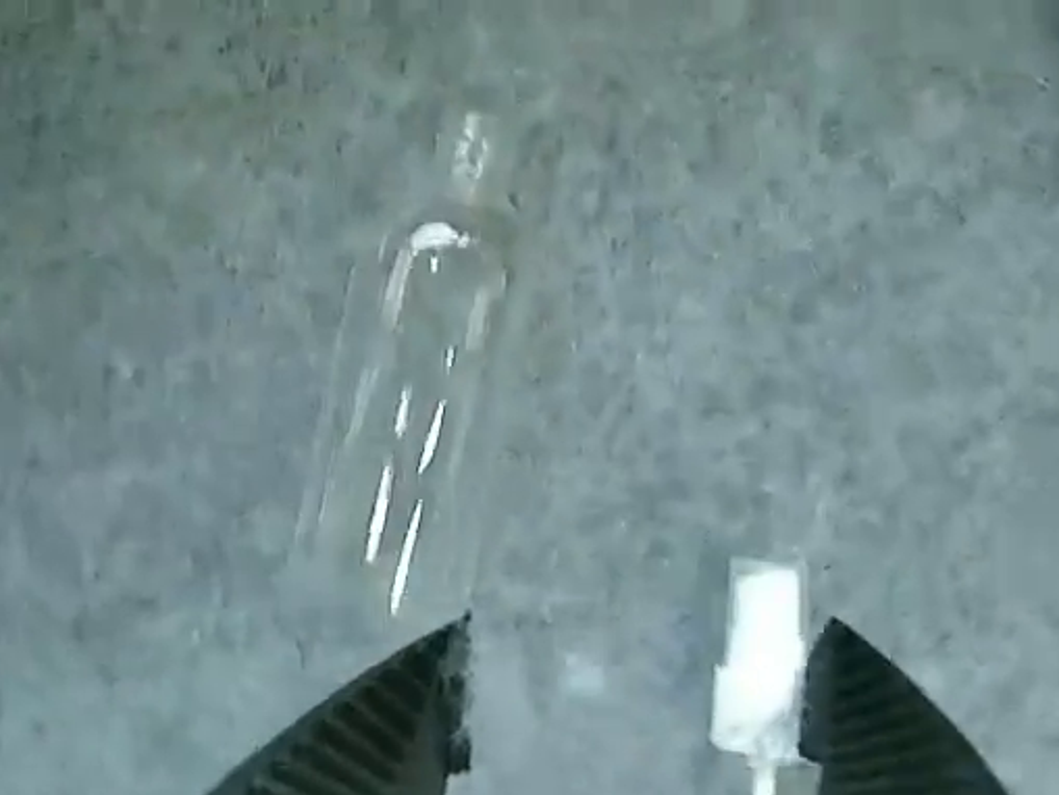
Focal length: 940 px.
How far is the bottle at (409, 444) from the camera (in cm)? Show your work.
True span ≈ 13.4 cm
Edges: (363, 655), (483, 112)
Span in the image = √((483 − 363)² + (655 − 112)²) = 556 px
Distance = focal length × true span / span in the image = 940 × 13.4 / 556 = 22.7 cm
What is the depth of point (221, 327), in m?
0.237
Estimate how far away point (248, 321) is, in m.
0.235
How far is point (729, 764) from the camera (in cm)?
22.0
